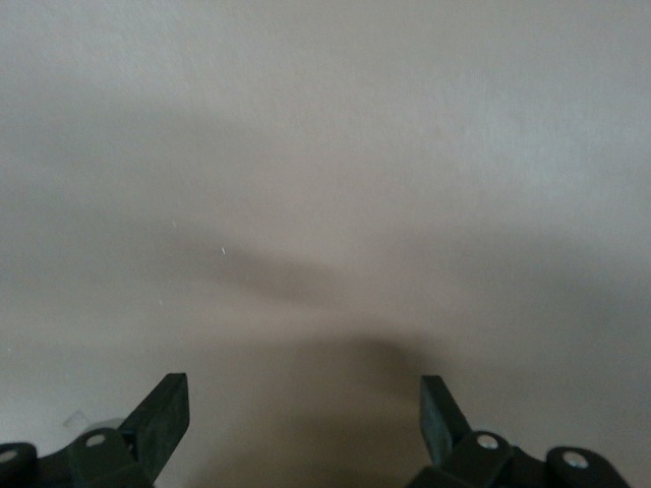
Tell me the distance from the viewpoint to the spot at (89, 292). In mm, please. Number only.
269

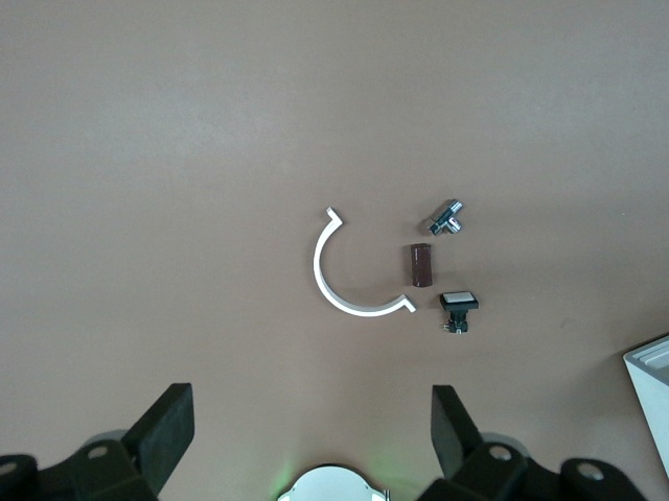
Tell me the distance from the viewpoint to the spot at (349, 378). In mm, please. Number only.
659

